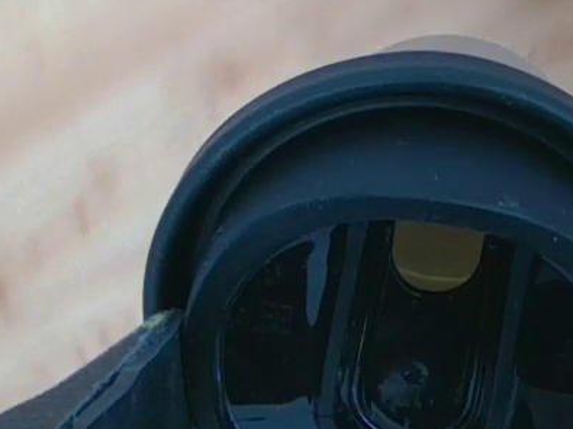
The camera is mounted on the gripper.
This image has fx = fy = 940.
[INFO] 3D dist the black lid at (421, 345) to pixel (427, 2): 0.415 m
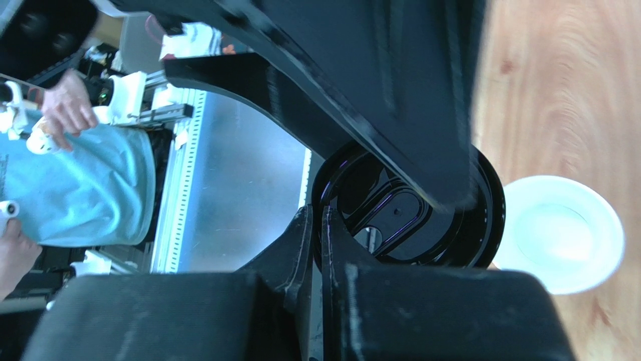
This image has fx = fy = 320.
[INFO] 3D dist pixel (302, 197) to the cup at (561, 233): 0.334 m
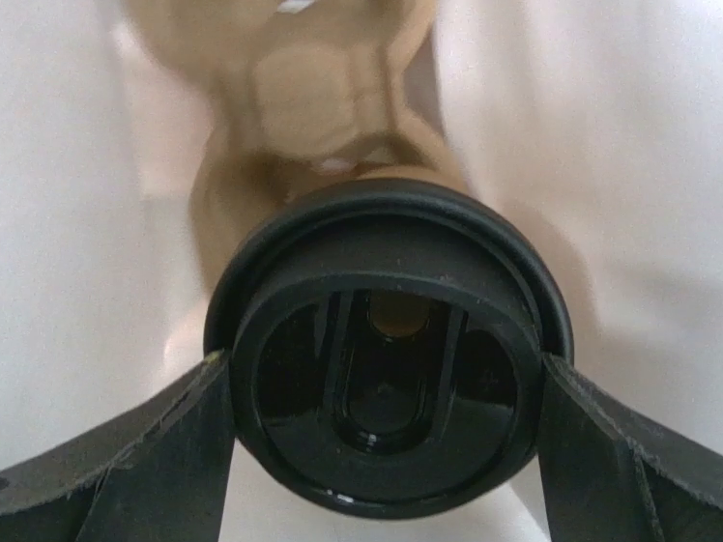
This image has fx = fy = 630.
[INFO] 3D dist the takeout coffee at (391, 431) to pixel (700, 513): 0.089 m
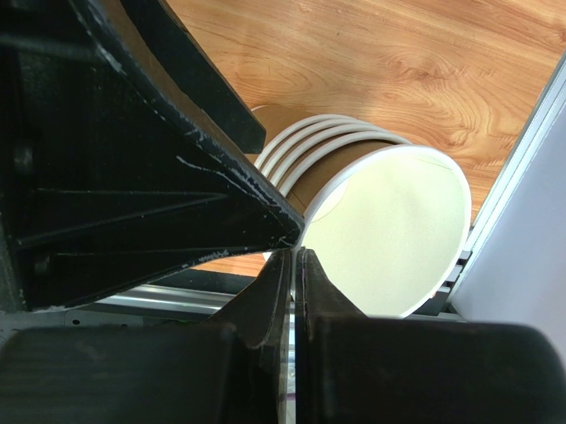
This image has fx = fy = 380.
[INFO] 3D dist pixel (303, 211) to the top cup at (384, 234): 0.069 m
